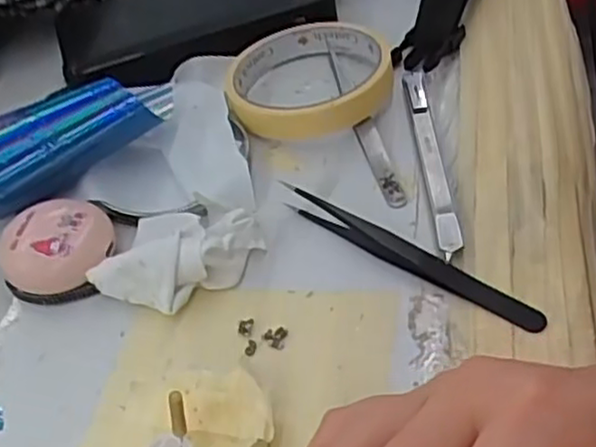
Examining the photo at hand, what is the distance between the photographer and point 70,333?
0.305 m

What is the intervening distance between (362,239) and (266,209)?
5.2cm

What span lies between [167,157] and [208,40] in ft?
0.280

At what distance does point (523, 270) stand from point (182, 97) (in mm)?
204

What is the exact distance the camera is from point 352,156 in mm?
359

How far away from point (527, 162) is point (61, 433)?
23.2 cm

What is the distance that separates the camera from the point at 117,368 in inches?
11.21

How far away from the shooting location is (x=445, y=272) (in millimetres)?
287

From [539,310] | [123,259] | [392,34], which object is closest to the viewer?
[539,310]

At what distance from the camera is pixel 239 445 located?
0.217 metres

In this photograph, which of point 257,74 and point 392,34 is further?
point 392,34

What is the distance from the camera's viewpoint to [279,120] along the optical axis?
357 millimetres

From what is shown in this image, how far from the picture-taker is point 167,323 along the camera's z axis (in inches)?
11.53

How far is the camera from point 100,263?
307 mm

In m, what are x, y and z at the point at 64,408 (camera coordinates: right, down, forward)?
(-0.091, 0.073, 0.278)

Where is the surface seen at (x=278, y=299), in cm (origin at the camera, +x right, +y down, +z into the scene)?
(-0.8, 3.2, 29.8)

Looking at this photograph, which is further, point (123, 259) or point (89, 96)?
point (89, 96)

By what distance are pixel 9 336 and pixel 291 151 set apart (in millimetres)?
157

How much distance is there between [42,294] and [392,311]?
0.493 ft

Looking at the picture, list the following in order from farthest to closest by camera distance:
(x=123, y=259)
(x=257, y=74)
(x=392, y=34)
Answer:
(x=392, y=34) > (x=257, y=74) > (x=123, y=259)

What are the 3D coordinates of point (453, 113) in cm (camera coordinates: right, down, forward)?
(8.1, -5.7, 36.5)

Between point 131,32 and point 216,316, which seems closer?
point 216,316

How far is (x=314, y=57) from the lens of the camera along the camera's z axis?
0.419 meters
